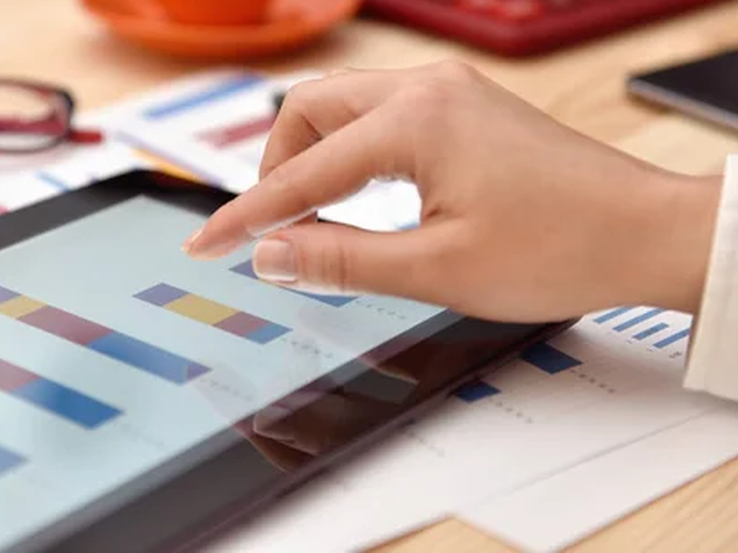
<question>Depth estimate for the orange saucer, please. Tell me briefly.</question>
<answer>I'd say 85.3cm.</answer>
